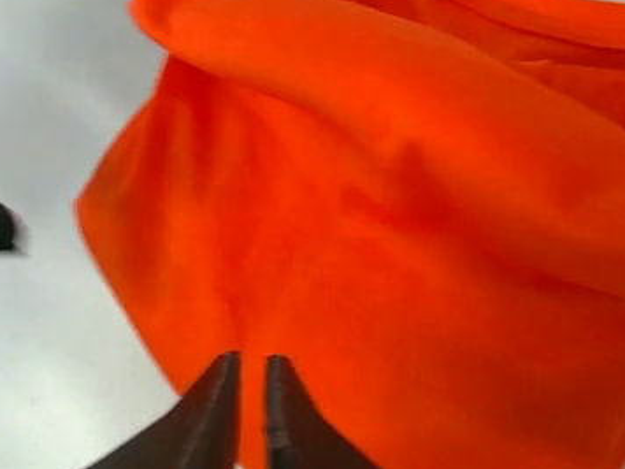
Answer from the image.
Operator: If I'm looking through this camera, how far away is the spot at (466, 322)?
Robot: 193 millimeters
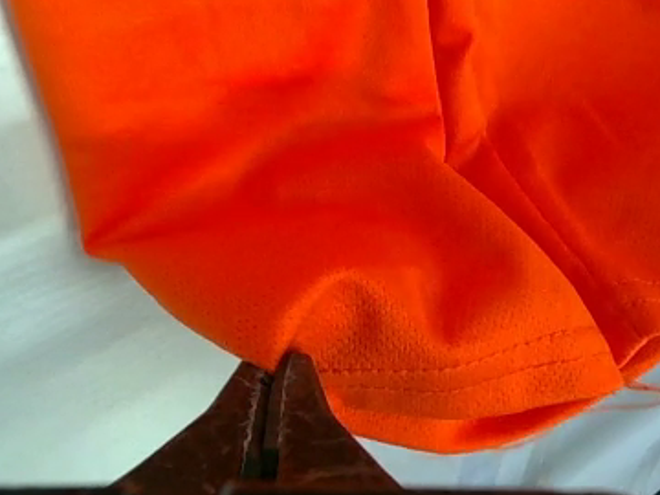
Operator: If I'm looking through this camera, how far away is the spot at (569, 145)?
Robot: 215 millimeters
